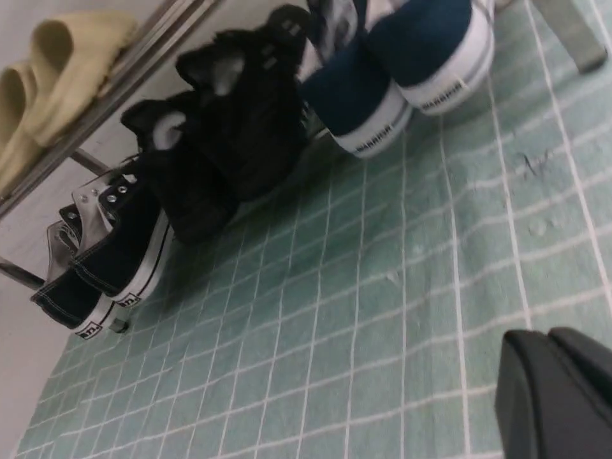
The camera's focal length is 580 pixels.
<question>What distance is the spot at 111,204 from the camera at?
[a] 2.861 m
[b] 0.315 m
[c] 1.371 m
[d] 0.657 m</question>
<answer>[d] 0.657 m</answer>
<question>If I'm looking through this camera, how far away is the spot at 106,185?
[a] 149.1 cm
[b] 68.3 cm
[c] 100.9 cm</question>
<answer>[b] 68.3 cm</answer>
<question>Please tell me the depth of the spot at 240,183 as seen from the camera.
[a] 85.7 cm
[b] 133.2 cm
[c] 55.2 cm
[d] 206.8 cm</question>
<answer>[c] 55.2 cm</answer>
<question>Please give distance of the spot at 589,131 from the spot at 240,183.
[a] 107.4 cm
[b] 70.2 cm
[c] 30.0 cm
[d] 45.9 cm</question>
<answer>[c] 30.0 cm</answer>
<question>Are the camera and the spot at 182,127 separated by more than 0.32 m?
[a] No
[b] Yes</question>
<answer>[b] Yes</answer>
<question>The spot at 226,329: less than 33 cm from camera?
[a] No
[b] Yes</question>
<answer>[a] No</answer>
